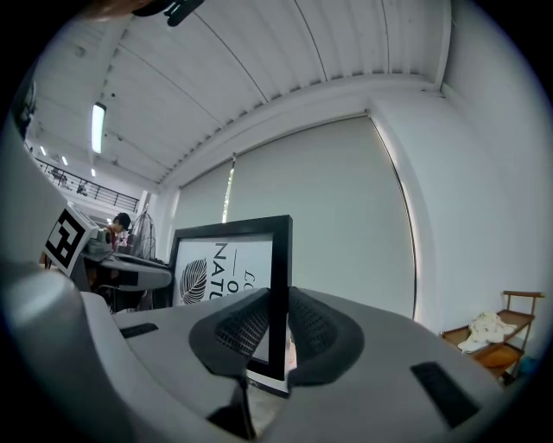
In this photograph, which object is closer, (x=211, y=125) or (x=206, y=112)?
(x=206, y=112)

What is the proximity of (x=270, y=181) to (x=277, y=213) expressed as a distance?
1.449 ft

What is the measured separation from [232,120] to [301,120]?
114.8cm

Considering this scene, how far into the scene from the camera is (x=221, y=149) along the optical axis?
6.588ft

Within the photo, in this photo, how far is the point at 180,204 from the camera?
270.1cm

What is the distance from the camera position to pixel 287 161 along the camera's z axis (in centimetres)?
150.7

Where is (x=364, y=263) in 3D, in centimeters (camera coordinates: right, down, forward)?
(70.2, 32.4, 91.5)

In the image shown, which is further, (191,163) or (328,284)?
(191,163)

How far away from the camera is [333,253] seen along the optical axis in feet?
3.440

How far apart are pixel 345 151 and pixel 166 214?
378.0 cm

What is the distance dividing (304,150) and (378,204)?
99.9 centimetres

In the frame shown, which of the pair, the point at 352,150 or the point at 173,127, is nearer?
the point at 352,150

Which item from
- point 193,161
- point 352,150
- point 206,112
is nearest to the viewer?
point 352,150

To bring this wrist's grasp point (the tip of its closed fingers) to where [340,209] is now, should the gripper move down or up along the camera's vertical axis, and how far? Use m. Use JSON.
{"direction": "up", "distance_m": 0.171}

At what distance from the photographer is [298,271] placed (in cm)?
115.3

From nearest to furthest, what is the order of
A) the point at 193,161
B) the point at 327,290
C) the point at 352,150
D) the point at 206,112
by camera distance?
1. the point at 327,290
2. the point at 352,150
3. the point at 206,112
4. the point at 193,161

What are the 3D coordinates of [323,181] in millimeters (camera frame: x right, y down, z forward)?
(470, -415, 1237)

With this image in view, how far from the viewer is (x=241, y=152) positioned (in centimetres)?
198.7

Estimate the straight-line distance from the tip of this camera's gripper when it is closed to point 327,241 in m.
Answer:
1.094

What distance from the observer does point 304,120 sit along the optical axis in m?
1.441

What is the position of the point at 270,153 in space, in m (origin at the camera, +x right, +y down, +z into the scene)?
(-0.075, -0.947, 1.673)

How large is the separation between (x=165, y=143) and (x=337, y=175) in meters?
3.165

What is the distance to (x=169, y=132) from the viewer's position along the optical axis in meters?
1.754

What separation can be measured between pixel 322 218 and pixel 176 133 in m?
2.865

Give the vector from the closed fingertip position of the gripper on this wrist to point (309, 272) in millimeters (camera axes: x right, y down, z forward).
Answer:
(302, 382, 999)

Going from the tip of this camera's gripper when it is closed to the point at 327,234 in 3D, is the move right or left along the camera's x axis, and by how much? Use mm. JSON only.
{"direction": "right", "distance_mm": 452}

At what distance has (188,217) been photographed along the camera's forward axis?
2317mm
